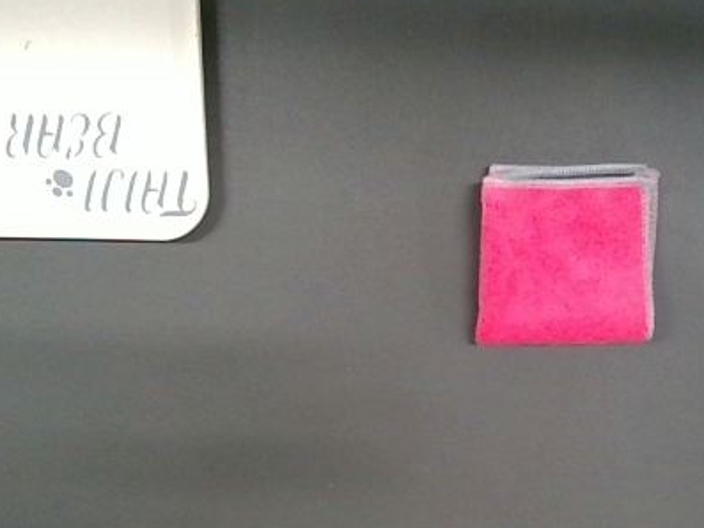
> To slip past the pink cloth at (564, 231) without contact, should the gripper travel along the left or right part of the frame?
Left.
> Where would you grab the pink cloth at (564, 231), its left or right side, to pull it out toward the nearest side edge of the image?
Right.
